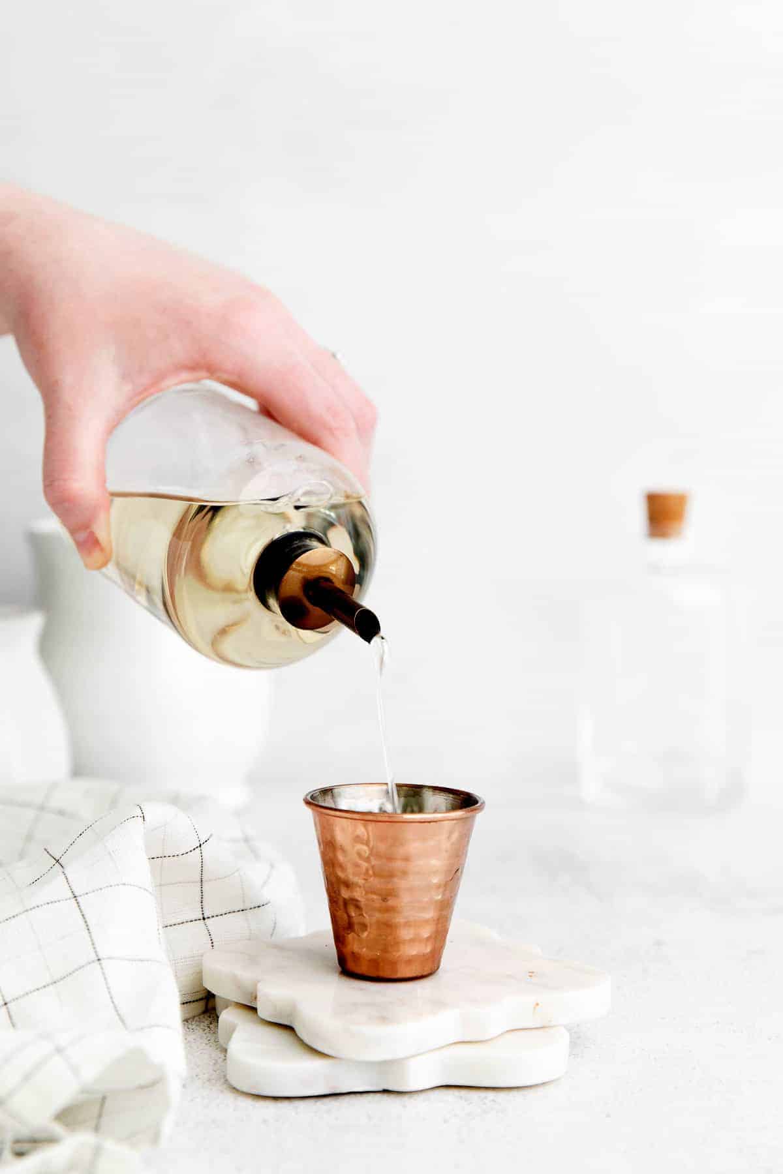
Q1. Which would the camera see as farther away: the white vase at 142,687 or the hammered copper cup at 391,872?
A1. It would be the white vase.

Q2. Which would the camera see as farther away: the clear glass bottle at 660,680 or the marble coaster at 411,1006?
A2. It would be the clear glass bottle.

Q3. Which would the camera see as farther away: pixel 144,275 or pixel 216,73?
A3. It would be pixel 216,73.

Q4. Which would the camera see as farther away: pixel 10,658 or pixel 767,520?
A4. It would be pixel 767,520.

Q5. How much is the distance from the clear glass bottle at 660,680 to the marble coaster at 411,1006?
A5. Straight line: 33.0 centimetres.

